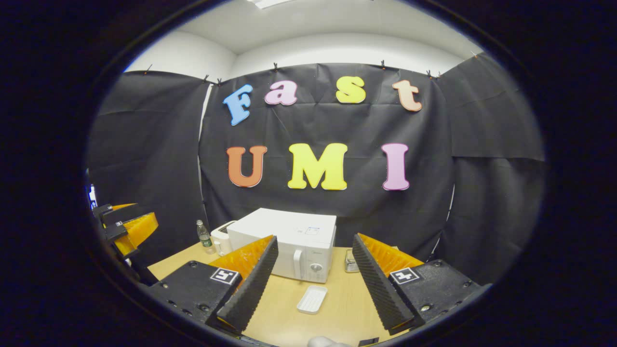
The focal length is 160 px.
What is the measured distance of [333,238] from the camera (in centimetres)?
60.1

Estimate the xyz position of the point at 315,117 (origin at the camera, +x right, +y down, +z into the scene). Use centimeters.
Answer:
(3.3, -42.3, 89.6)

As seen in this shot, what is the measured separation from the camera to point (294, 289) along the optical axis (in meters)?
0.465

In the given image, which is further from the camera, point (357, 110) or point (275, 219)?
point (357, 110)

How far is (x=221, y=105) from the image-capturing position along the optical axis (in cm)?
95.9

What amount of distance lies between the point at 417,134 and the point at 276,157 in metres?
0.905

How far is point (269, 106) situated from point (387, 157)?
848mm

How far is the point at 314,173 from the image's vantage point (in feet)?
3.067

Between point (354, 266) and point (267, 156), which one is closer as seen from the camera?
point (354, 266)

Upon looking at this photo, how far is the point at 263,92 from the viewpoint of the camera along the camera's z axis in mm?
920

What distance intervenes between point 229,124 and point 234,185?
52.9 centimetres

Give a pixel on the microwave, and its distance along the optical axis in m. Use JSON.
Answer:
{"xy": [289, 243], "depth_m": 0.479}

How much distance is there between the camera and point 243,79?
35.80 inches

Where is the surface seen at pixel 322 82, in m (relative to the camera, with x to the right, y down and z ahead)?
(0.080, -0.719, 0.842)

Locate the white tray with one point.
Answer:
[312,299]

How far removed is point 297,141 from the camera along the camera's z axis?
0.942 m

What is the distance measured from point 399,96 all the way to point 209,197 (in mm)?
1615

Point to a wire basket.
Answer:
(350, 261)

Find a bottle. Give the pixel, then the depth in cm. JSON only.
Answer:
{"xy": [205, 237], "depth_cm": 57.0}

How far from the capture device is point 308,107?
88.9 centimetres

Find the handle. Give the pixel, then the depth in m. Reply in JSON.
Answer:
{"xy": [298, 263], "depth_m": 0.457}

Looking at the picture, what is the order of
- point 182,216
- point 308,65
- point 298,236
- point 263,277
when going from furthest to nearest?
point 308,65
point 182,216
point 298,236
point 263,277

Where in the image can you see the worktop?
[337, 308]
